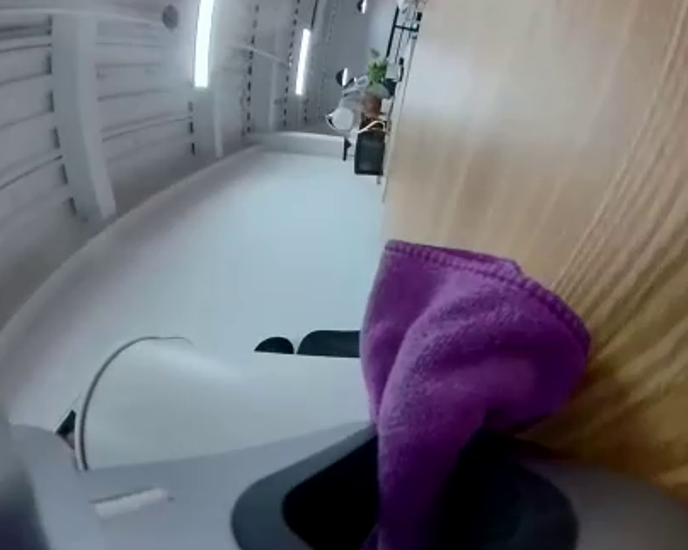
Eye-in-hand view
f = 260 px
Tell me by how much the point at (394,300) is farther from the camera than the cloth @ (457,360). Use cm.

Around 3.1 cm

what is distance of the point at (501,332) to the camera
Use cm.

Around 6.4 cm

Can you tell how far the point at (520,332) is from the camera? Use cm.

Around 6.2 cm

Which is the more distant of the point at (508,416) and the point at (394,292)?

The point at (394,292)

From the camera, how far is the point at (520,394)? Use cm.

Around 6.2 cm

